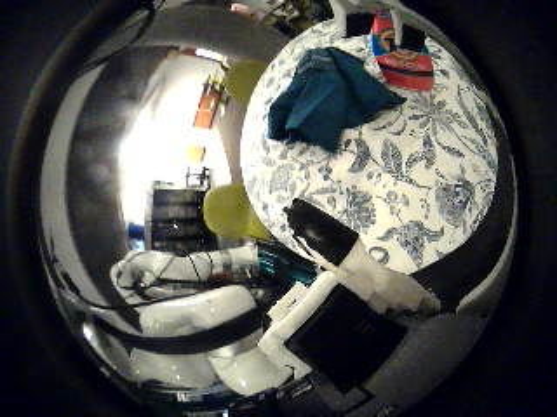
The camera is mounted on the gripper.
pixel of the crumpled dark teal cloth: x=326, y=98
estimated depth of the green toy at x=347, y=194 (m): Not visible.
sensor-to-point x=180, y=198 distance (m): 3.2
